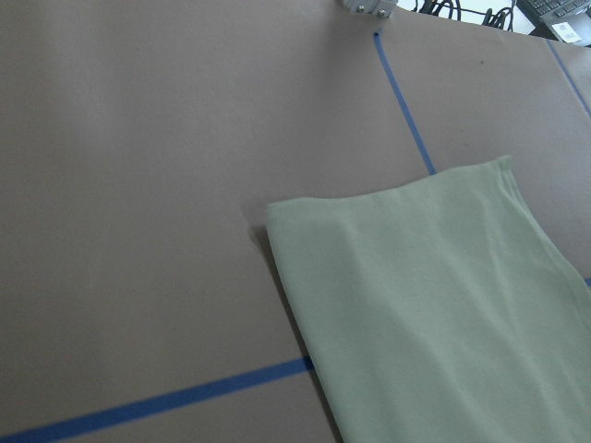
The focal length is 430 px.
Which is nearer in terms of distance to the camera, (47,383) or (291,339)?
(47,383)

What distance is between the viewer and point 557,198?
52.7 centimetres

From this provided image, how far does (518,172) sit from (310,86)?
27.9 cm

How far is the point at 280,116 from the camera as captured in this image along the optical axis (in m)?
0.392

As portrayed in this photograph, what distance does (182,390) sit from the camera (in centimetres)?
26.1

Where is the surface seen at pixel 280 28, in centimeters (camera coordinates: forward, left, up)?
(44.6, 1.6, 20.3)

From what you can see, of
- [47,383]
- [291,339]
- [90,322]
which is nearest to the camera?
[47,383]

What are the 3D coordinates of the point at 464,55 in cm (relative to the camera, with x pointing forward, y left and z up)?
(58.2, -22.9, 22.9)

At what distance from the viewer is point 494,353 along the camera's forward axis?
0.372m

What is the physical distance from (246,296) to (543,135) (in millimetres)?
493

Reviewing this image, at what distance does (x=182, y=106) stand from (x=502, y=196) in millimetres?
357

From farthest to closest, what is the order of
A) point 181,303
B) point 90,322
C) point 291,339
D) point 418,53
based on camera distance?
1. point 418,53
2. point 291,339
3. point 181,303
4. point 90,322

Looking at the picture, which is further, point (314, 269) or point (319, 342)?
point (314, 269)

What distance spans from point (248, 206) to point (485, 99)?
387 millimetres

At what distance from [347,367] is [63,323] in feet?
0.622

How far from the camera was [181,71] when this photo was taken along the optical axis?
366 millimetres

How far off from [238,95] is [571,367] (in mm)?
400

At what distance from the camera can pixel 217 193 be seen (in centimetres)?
33.0

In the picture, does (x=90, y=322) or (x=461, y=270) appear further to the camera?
(x=461, y=270)

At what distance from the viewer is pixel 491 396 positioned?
34.8cm

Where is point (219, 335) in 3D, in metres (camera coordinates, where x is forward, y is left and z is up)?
(0.284, 0.051, -0.074)

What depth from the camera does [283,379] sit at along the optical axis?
29.0 centimetres

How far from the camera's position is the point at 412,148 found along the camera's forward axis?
451 mm
